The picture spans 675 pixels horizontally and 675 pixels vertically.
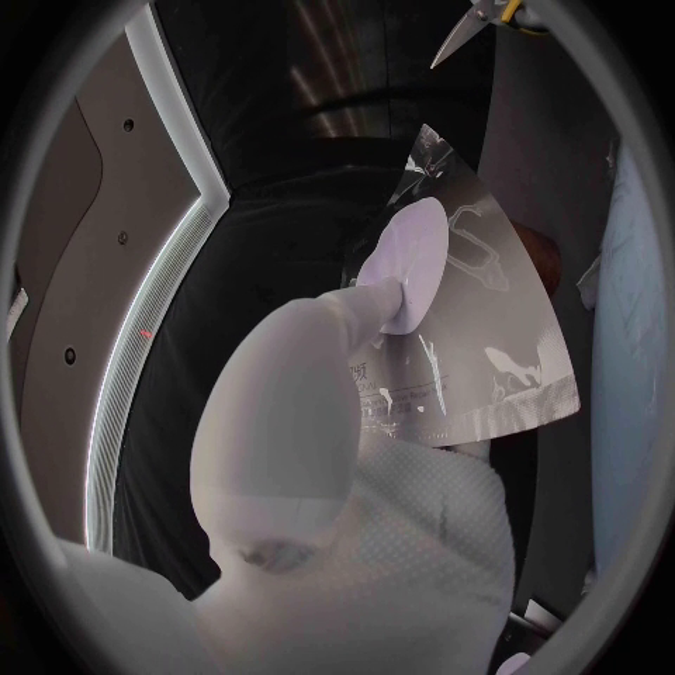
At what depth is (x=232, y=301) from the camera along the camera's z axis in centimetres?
78.1

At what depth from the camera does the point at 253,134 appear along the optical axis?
2.464 ft

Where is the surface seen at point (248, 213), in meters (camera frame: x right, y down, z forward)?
(-0.563, -0.611, 0.991)

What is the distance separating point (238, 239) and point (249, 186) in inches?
13.73

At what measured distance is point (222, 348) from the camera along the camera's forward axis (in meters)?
0.70

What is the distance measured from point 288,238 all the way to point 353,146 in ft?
1.75

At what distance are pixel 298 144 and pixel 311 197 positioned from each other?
26.0 centimetres

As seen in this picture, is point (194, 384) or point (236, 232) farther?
point (236, 232)

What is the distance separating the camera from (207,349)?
0.70m

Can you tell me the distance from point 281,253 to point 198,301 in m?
0.48

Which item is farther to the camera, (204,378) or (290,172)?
(290,172)

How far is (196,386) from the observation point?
0.65 meters

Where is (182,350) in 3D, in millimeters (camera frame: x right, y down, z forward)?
(-746, 48, 715)

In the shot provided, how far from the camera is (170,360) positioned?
69.9cm

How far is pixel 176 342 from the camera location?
735 mm

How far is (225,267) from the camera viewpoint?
86.4cm

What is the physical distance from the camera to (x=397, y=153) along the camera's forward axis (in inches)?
31.94

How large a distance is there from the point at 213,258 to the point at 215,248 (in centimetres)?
6.4

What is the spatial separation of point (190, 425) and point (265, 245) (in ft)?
2.44

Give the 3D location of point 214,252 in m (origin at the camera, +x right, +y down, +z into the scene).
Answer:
(-0.731, -0.398, 0.924)

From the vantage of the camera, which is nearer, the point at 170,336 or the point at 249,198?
the point at 170,336
